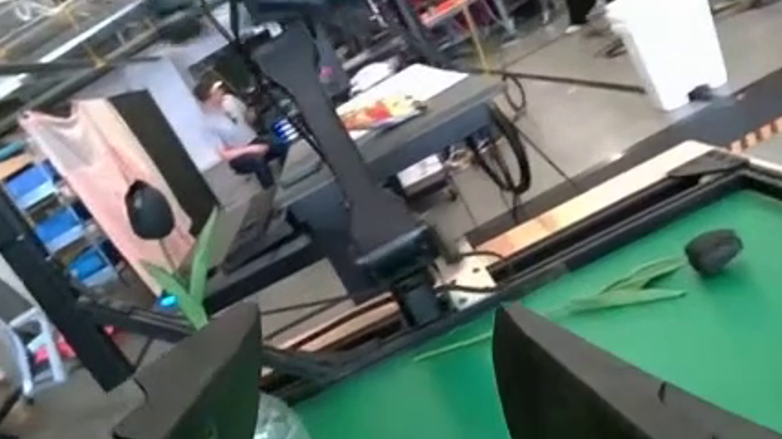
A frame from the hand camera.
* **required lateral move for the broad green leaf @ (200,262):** left
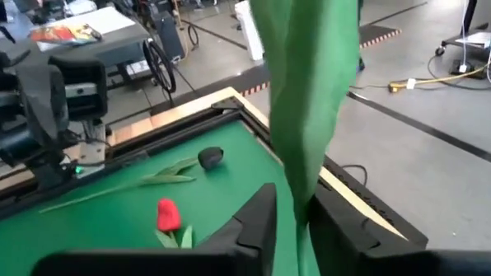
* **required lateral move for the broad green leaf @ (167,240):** left
